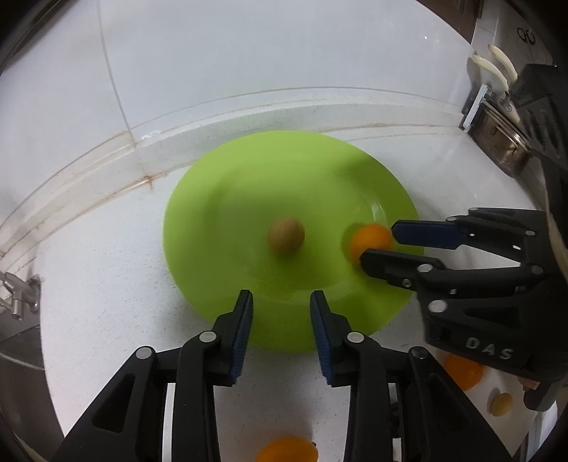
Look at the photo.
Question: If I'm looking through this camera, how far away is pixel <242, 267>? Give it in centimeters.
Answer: Approx. 15.5 centimeters.

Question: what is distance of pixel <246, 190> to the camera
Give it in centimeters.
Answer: Approx. 19.2 centimeters.

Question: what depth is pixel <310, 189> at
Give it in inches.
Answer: Approx. 7.8 inches.

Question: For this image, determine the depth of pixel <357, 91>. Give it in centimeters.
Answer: Approx. 24.1 centimeters.

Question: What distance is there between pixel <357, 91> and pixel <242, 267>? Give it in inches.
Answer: Approx. 11.0 inches.

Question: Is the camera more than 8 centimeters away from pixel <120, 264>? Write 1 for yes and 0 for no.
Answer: 1

